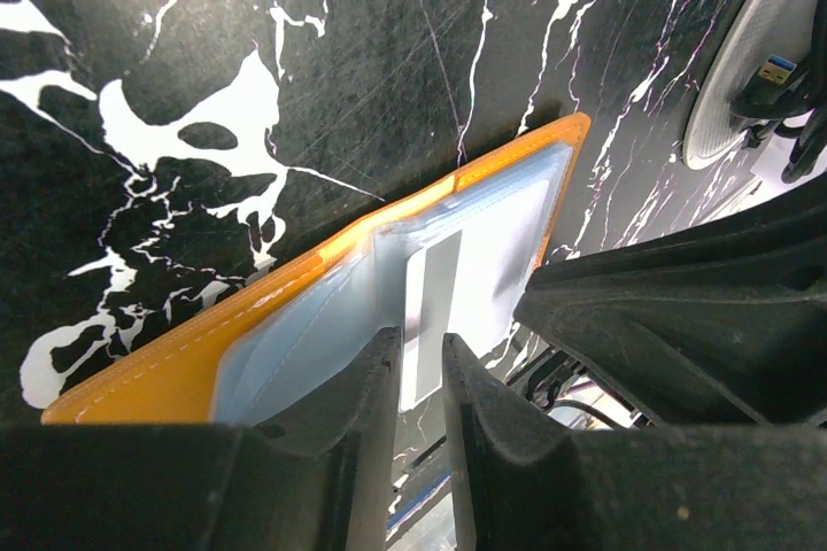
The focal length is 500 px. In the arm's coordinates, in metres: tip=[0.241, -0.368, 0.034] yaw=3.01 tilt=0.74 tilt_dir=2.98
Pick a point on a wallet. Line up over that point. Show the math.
Wallet: at (203, 375)
Where the gripper would land: (412, 334)
Offset right in the picture ≈ -0.054 m
Offset up in the picture ≈ 0.032 m, ignoring height (the point only appears below the landing spot because of the viewpoint)
Picture right, in the arm's axes = (cos(yaw), sin(yaw)) = (cos(3.01), sin(3.01)) = (-0.991, 0.131)
Picture up, in the arm's axes = (-sin(yaw), cos(yaw)) = (-0.131, -0.991)
Move = offset right × picture right + offset up × picture up = -0.054 × (-0.991, 0.131) + 0.032 × (-0.131, -0.991) = (0.049, -0.039) m
Target = tip + move = (0.241, -0.368) + (0.049, -0.039) = (0.290, -0.407) m
Length of the move = √(0.049² + (-0.039)²) = 0.063 m
Lined up already (within 0.02 m)? 0.063 ≥ 0.02, so no
